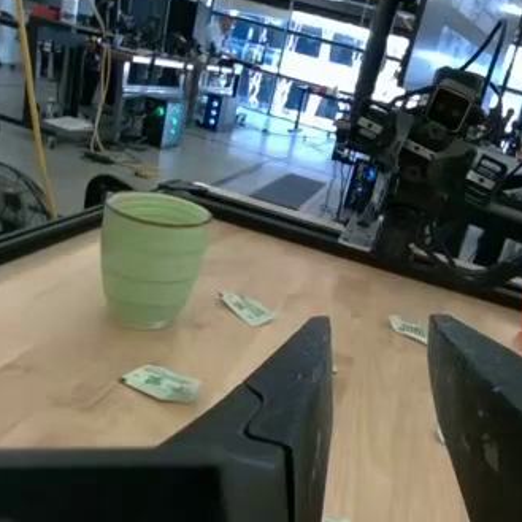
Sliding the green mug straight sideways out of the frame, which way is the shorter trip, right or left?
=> left
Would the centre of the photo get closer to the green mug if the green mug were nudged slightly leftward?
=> no
